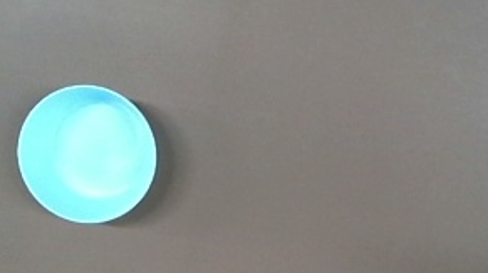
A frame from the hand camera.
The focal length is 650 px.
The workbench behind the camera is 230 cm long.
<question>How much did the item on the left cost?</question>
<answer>Can't tell from the photo</answer>
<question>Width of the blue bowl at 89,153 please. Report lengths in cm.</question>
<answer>12.2 centimetres</answer>
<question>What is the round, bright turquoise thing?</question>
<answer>A bowl or dish</answer>
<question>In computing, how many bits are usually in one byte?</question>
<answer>A byte usually has eight bits.</answer>
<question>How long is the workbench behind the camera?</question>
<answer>The workbench is 230 cm long.</answer>
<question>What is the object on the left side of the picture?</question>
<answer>A bowl or shallow dish</answer>
